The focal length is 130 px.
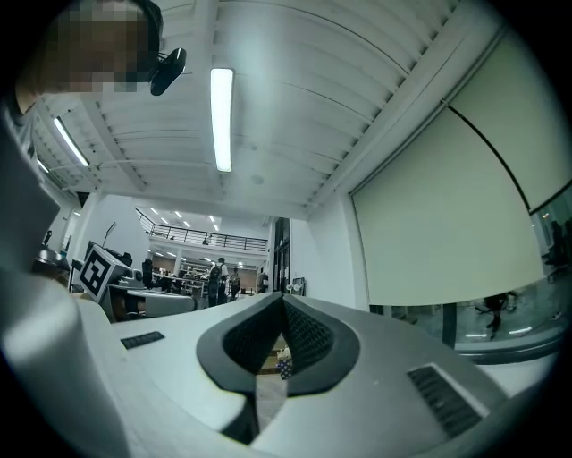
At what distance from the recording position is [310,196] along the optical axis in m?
2.552

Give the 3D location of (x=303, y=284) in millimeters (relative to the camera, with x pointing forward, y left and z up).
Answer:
(2599, -418, -1148)

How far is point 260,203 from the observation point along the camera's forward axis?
2673mm

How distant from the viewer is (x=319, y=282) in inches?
84.18

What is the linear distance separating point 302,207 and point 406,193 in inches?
79.36

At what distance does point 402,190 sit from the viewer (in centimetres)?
109.9

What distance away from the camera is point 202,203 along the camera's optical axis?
2439mm

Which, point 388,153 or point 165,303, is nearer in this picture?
point 165,303

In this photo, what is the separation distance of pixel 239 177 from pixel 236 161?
1.125ft

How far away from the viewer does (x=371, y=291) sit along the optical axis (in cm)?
133.5

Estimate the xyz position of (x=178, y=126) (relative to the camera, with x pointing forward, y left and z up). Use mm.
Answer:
(1179, 1293, 1249)

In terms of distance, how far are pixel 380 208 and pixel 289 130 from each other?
141.0cm

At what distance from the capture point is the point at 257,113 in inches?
46.12

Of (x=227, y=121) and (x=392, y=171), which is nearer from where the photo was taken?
(x=227, y=121)

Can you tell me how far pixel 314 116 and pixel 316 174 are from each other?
923mm

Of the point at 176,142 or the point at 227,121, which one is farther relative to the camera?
the point at 176,142

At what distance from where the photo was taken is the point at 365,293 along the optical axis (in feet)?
4.493

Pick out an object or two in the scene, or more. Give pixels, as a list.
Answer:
- broad smooth sheet [447, 215]
